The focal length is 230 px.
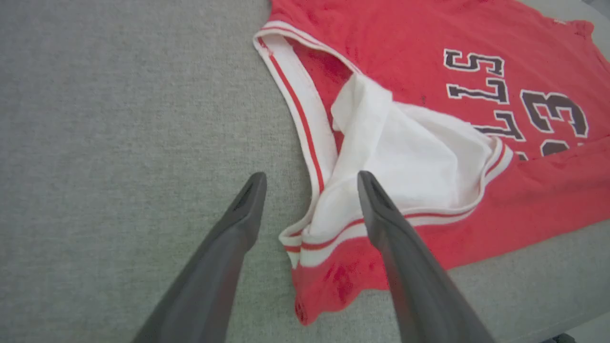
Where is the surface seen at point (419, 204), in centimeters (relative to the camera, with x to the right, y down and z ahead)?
(6.1, 2.2, 12.3)

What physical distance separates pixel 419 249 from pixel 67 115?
0.184 m

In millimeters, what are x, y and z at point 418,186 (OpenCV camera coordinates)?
(62, 13, 126)

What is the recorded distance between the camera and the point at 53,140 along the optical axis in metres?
0.119

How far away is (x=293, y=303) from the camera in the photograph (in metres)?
0.120

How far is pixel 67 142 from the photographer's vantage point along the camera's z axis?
0.396 ft

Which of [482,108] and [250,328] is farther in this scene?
[482,108]

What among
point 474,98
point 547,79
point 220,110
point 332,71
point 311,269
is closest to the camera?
point 311,269

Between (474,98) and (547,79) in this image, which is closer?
(474,98)

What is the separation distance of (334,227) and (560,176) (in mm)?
200

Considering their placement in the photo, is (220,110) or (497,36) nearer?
(220,110)

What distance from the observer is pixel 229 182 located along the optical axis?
0.428 ft

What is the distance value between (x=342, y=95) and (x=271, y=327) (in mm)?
132

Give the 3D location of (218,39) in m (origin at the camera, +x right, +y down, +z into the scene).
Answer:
(-0.059, -0.085, 0.159)

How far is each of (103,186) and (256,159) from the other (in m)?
0.080

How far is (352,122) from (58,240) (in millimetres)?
160

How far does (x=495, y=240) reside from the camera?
0.150m

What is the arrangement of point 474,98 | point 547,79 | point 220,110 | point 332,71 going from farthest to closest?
point 547,79 → point 474,98 → point 332,71 → point 220,110

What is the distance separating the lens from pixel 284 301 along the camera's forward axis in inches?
4.71

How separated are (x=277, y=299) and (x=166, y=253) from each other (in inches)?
2.41

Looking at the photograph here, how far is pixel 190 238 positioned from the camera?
119mm

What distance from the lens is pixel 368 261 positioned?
0.126 metres

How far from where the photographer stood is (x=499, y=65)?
0.208 m
